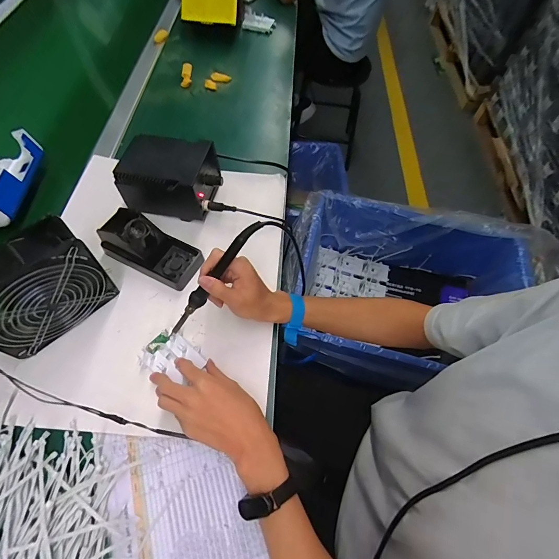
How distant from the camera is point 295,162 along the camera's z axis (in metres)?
1.340

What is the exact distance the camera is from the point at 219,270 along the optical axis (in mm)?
399

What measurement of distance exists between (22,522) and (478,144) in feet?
5.753

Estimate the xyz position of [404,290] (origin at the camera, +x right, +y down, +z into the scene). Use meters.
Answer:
(0.367, 0.033, 0.937)

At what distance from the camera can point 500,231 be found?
2.472ft

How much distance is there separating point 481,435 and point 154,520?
358 millimetres

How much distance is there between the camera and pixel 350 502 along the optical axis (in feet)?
1.583

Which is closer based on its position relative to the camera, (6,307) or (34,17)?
(6,307)

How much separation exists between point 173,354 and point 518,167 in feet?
5.350

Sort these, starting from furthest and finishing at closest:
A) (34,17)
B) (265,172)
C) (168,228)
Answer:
(34,17)
(265,172)
(168,228)

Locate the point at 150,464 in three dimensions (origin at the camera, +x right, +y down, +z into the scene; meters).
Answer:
(-0.157, 0.225, 0.382)

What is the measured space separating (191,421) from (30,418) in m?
0.216

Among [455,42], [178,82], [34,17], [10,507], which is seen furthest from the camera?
[455,42]

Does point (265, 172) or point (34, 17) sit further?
point (34, 17)

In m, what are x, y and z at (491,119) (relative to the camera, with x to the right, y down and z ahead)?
(0.940, -0.713, 1.433)

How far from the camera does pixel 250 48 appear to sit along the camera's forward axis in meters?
0.833

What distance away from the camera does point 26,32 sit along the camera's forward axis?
987mm

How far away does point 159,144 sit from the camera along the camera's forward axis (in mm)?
539

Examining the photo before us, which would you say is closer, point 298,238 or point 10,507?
point 10,507

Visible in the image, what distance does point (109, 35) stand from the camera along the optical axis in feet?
4.737

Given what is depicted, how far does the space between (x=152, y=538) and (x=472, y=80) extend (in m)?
2.186

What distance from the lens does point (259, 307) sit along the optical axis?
43.3 cm
